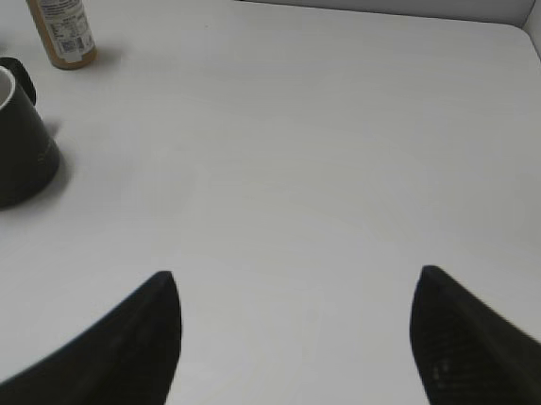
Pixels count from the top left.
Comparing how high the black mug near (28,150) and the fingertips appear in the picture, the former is higher.
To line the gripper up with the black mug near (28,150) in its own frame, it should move 211mm to the left and 38mm down.
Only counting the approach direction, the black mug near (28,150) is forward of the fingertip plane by 265mm.
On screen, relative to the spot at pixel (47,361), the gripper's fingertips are higher.
